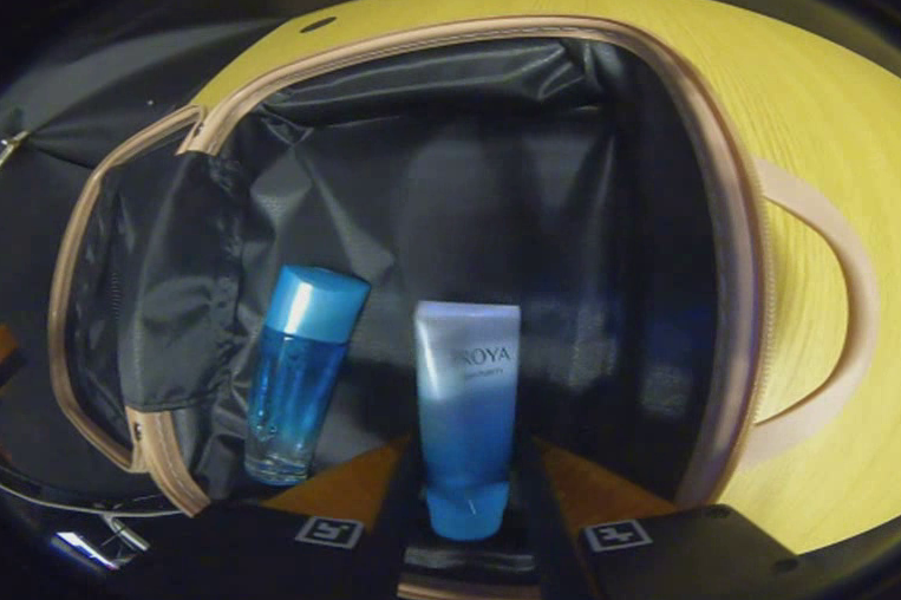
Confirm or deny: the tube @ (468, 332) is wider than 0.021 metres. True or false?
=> True
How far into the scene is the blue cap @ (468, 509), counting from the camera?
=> Approximately 0.131 metres.
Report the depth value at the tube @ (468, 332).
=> Approximately 0.118 metres.
